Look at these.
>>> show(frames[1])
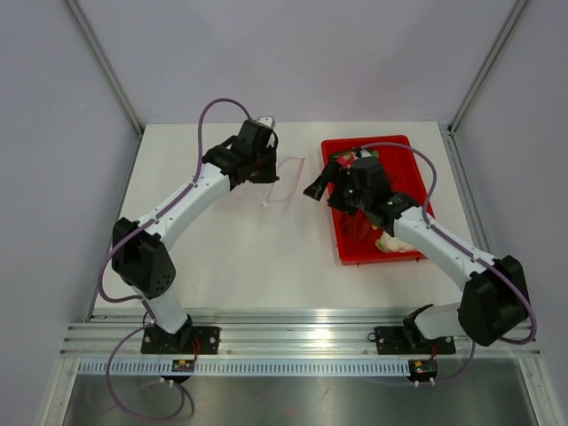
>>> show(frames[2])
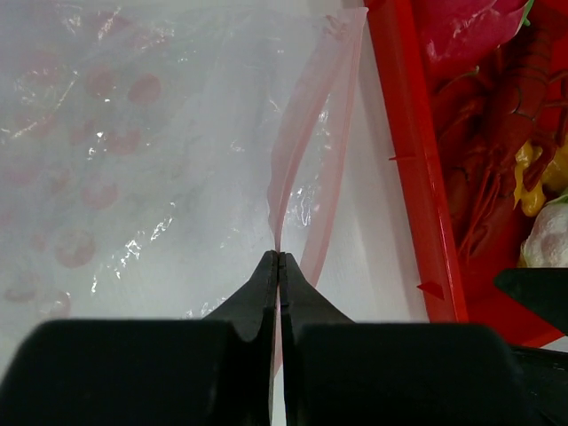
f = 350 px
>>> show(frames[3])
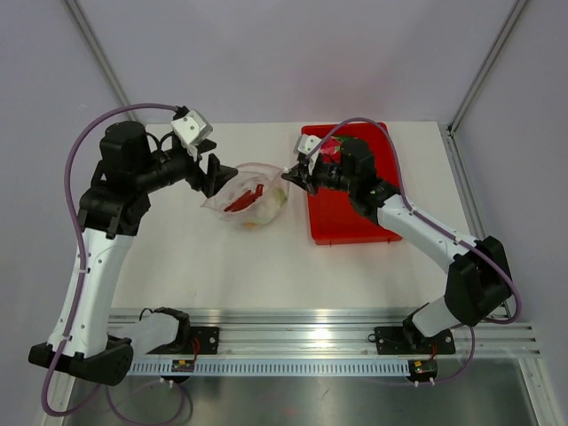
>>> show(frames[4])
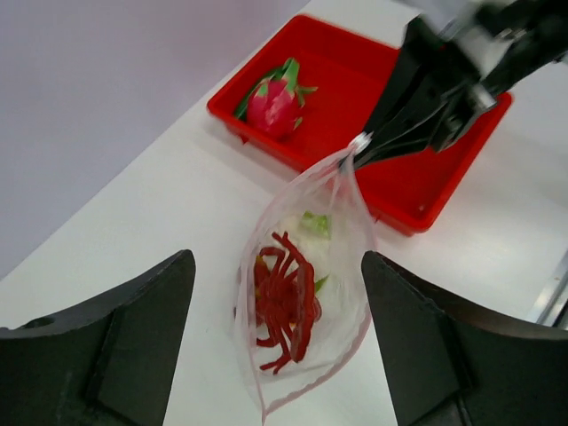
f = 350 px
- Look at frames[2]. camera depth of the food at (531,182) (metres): 0.372
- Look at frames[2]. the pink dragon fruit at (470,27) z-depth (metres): 0.282
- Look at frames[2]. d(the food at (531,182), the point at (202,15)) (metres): 0.375
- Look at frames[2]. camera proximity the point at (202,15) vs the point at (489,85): point at (202,15)
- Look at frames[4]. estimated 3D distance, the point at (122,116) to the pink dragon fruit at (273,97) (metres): 0.276
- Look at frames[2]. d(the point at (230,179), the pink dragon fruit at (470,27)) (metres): 0.242
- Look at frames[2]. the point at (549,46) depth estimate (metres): 0.340
